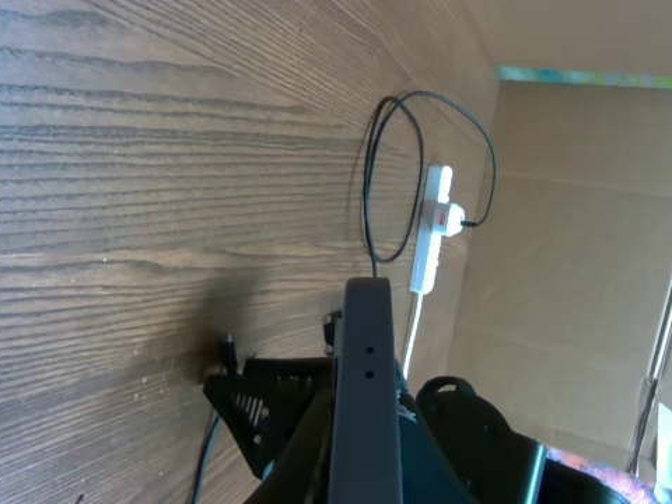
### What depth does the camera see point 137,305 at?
It's 0.283 meters away.

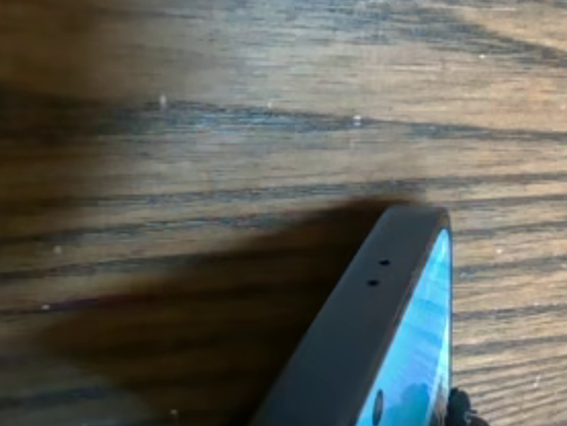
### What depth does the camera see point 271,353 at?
It's 0.093 meters away.

